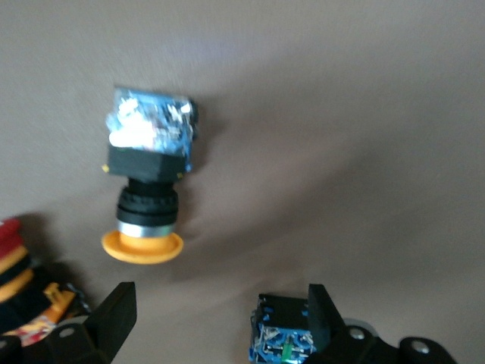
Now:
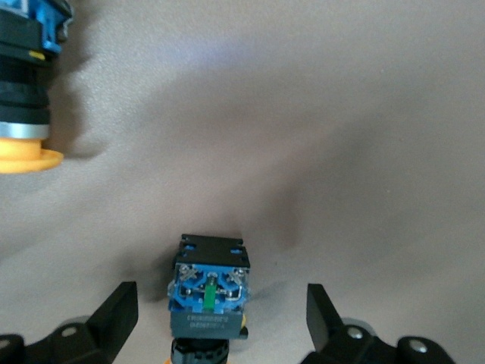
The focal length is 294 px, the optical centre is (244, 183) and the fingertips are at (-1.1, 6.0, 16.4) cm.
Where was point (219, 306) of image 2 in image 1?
[293, 360]
